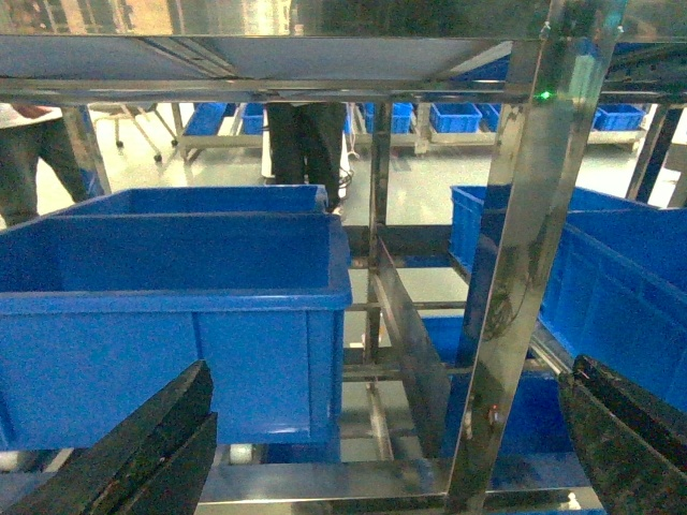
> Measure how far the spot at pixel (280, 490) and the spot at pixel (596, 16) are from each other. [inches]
~16.8 inches
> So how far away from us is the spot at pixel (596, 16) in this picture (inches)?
~8.1 inches
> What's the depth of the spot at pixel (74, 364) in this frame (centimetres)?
~39.7 centimetres
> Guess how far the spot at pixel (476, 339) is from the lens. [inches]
~12.2 inches
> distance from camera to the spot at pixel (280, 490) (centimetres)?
~40.6 centimetres
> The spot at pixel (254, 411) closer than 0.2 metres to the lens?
no
